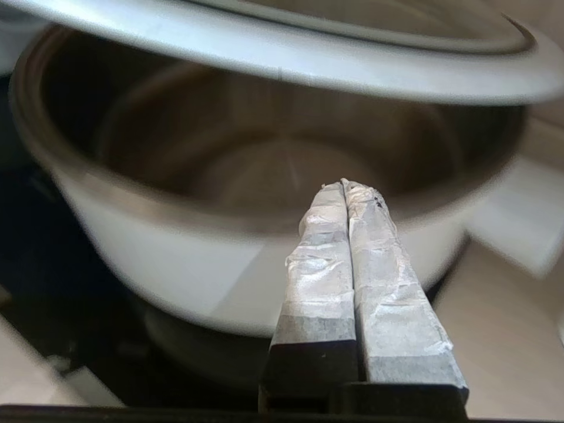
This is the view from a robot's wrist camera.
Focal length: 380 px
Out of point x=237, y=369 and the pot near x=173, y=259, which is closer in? pot near x=173, y=259
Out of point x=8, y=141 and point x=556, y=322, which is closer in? point x=556, y=322
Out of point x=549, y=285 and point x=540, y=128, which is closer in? point x=549, y=285
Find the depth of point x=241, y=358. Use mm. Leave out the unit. 234
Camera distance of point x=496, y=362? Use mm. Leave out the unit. 228
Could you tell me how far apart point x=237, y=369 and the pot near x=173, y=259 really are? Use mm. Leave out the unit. 89
